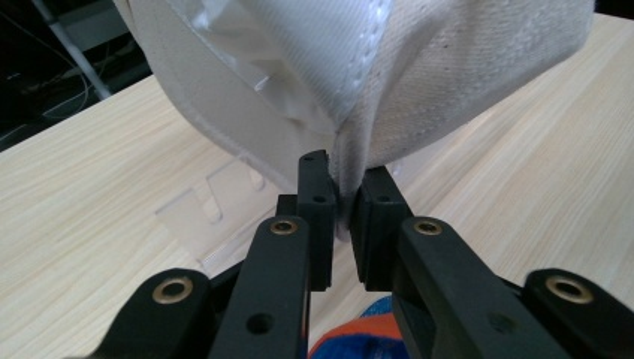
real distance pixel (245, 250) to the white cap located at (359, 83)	18.7cm
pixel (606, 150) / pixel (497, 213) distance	11.8cm
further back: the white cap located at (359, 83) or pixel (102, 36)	pixel (102, 36)
